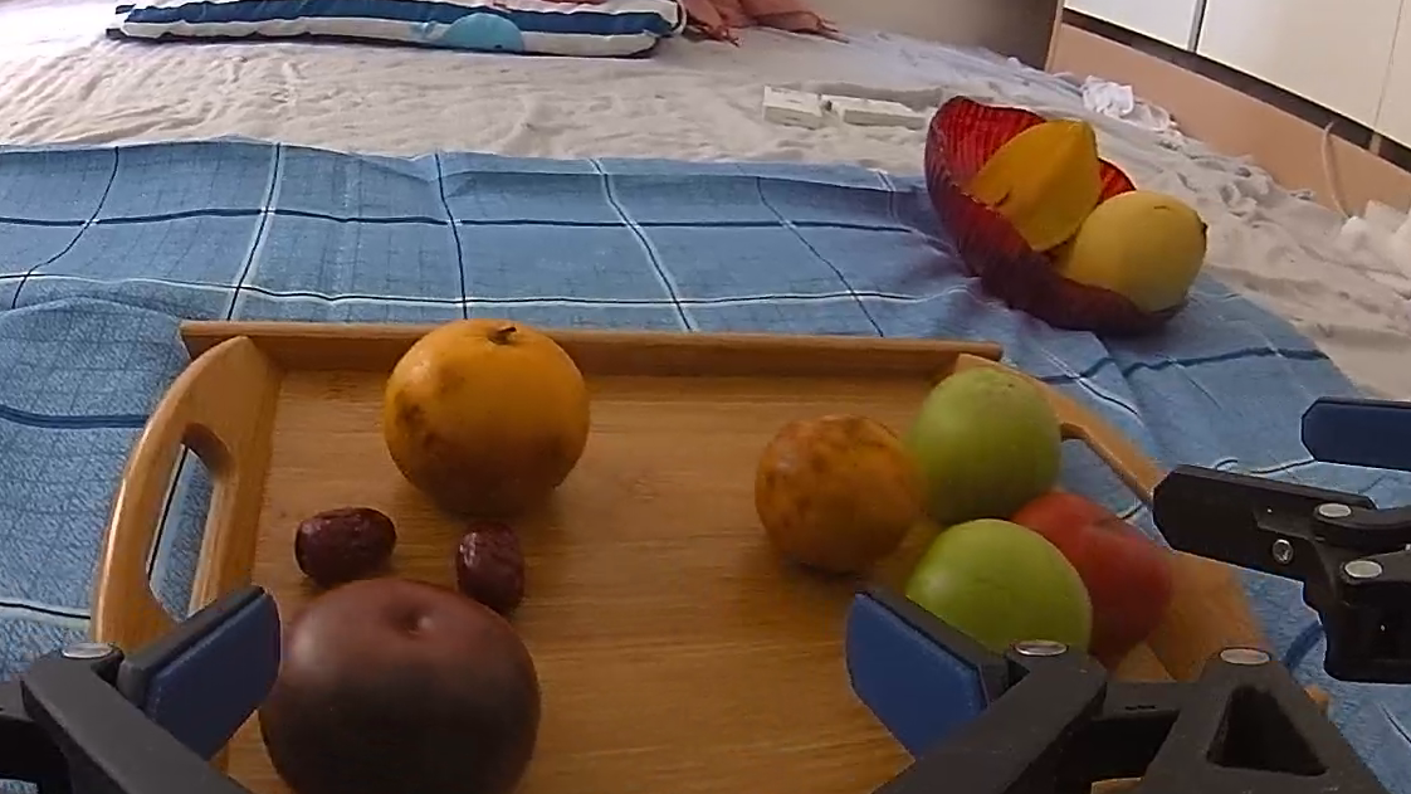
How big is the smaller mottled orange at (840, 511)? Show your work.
True size ≈ 5.2 cm
Edges: (825, 416), (850, 575)
Size in the image = √((850 - 825)² + (575 - 416)²) = 161 px
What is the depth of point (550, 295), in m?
0.461
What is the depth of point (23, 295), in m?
0.384
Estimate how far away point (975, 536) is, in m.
0.231
